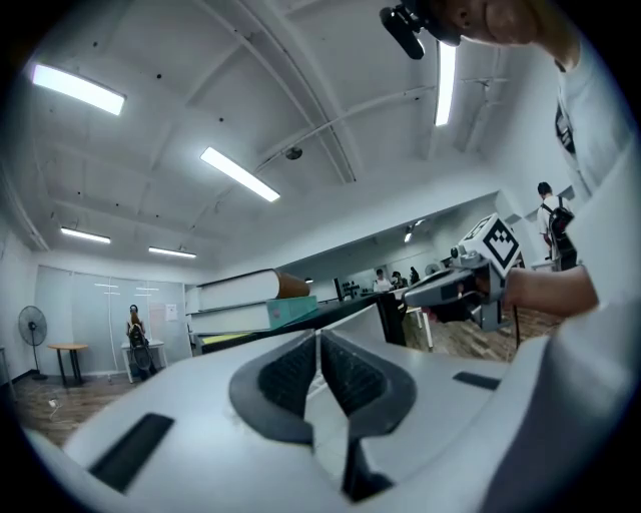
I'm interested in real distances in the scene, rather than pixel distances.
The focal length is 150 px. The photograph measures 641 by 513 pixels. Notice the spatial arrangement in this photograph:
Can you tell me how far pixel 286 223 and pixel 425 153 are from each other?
333.0 centimetres

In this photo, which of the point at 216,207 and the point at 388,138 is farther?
the point at 216,207

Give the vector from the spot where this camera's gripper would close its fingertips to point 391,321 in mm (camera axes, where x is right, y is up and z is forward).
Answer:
(186, -126, 261)

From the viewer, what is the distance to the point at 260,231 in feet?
12.48

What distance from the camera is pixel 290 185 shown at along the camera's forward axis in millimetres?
2897

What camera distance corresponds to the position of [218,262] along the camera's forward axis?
4510 millimetres

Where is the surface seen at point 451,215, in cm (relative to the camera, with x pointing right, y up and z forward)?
(380.4, 115.1, 349.9)

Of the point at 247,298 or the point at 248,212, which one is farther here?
the point at 248,212

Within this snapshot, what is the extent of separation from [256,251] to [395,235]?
3.99 m

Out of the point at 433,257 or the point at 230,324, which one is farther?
the point at 433,257

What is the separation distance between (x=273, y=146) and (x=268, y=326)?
8.985ft

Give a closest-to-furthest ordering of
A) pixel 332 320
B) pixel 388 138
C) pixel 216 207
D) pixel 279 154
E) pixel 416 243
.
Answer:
pixel 332 320
pixel 279 154
pixel 388 138
pixel 216 207
pixel 416 243

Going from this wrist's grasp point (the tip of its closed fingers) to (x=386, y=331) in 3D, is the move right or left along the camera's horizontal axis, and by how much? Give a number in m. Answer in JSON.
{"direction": "right", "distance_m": 0.173}

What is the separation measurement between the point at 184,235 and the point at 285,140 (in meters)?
3.85

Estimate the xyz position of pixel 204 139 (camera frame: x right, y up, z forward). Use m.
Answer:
(-1.690, 1.707, 1.572)

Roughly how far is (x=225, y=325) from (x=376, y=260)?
4.53m

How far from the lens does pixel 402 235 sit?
4.17 meters

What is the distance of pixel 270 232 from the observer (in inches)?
144.87

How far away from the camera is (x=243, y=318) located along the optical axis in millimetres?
168

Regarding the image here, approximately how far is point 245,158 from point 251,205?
49.41 inches

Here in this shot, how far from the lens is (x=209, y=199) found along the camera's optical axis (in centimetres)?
271.7

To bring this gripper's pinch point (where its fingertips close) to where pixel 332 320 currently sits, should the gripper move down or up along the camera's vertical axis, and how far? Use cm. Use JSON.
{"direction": "down", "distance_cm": 5.9}

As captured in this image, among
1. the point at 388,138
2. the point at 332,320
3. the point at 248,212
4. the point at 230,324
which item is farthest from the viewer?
the point at 248,212

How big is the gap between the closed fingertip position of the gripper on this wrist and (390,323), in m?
0.34

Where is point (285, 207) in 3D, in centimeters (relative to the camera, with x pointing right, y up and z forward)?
(-81.7, 115.3, 351.1)

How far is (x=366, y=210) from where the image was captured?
2.83 metres

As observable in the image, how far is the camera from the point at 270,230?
3679 mm
